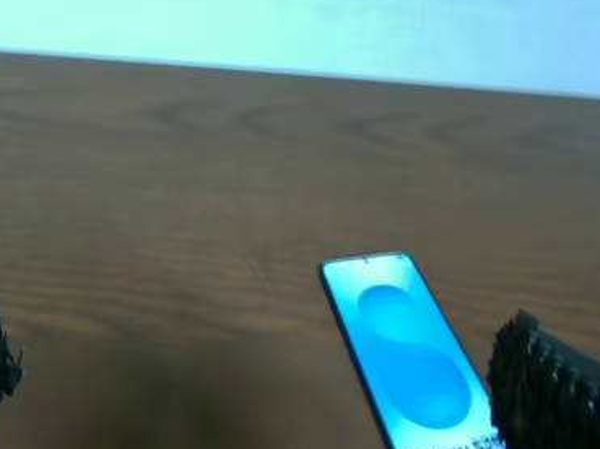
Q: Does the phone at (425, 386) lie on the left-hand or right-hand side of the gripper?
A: right
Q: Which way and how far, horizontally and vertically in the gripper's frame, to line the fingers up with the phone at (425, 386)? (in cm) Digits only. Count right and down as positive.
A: [11, 19]
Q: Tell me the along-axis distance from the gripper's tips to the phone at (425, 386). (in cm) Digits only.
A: 16
